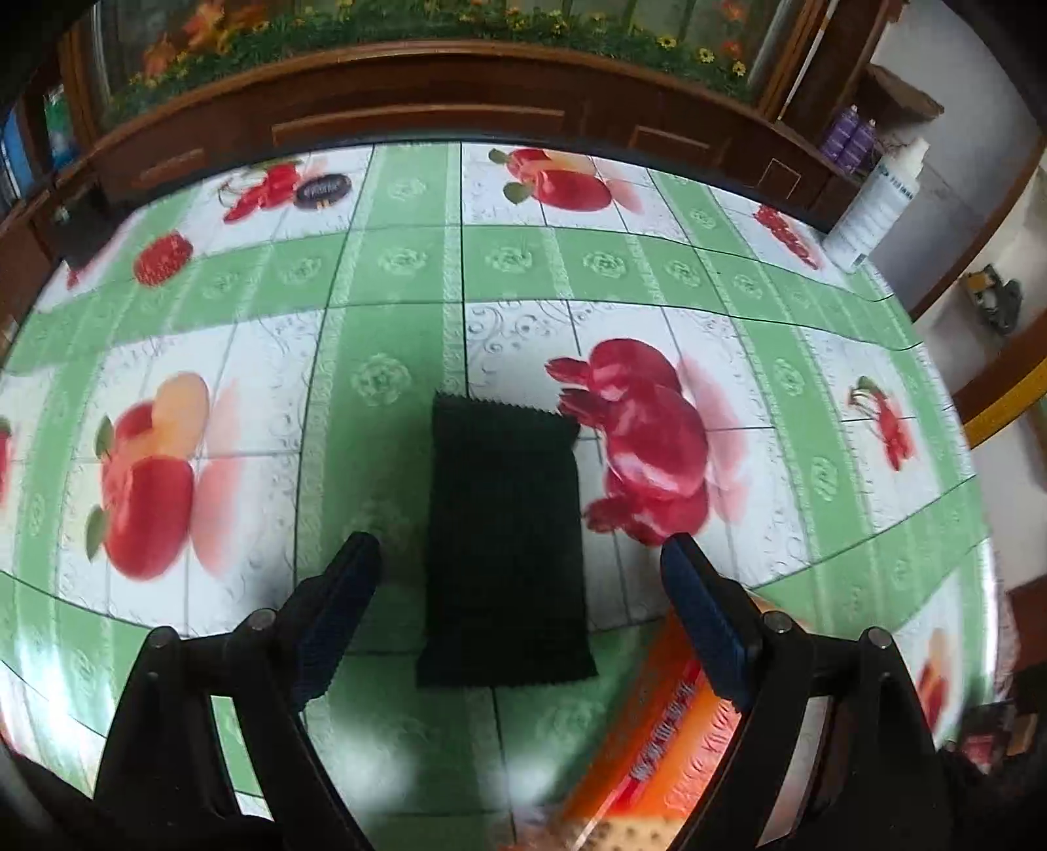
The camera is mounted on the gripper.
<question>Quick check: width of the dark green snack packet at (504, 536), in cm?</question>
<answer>5 cm</answer>
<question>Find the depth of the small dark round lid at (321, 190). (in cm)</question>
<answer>19 cm</answer>
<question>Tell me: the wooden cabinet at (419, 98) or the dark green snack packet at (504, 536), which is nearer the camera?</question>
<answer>the dark green snack packet</answer>
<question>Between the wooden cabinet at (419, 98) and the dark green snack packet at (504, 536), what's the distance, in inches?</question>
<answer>36 in</answer>
